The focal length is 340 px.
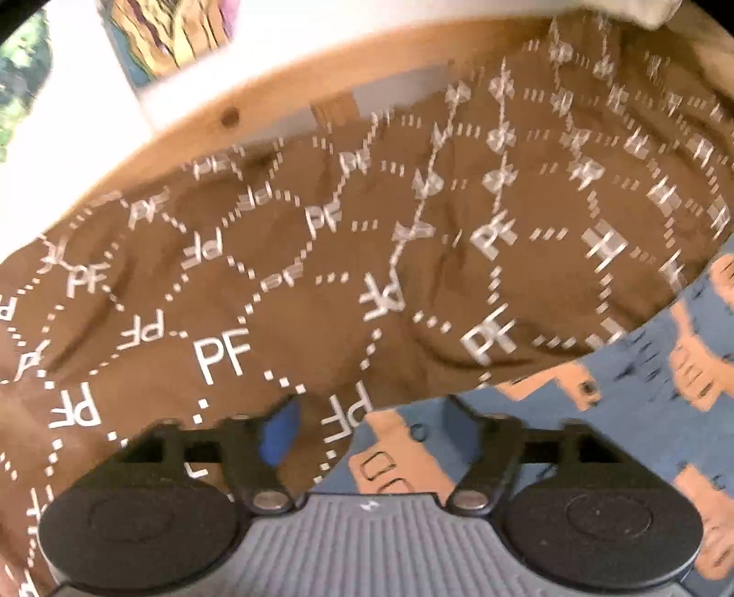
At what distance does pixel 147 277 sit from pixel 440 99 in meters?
0.343

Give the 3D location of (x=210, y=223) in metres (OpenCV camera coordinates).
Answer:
(-0.128, -0.074, 0.240)

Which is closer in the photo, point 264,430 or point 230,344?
point 264,430

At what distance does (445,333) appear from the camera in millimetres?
202

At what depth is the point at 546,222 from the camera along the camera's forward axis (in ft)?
0.662

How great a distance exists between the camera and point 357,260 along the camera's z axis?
8.83 inches

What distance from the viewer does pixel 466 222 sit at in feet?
0.766

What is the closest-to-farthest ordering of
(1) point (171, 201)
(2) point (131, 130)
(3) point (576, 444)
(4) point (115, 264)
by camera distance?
(3) point (576, 444) < (4) point (115, 264) < (1) point (171, 201) < (2) point (131, 130)

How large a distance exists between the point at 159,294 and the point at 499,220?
0.244 meters

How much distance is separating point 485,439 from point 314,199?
0.806 ft

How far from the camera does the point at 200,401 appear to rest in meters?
0.161

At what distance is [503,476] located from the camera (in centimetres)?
6.5

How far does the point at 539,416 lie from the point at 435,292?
10.2cm

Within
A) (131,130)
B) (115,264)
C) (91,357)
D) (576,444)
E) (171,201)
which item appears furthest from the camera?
(131,130)

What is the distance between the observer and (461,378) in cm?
19.1

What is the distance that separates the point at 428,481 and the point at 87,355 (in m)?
0.212

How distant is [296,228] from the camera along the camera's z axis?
0.851 feet

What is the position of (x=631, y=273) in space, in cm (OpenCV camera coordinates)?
(17.0, -2.9, 17.3)

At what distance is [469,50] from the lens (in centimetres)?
32.1

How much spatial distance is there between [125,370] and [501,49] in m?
0.501

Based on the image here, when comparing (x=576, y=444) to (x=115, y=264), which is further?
(x=115, y=264)

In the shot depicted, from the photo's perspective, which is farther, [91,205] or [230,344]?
[91,205]

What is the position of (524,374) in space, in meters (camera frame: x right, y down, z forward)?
(0.088, 0.033, 0.181)
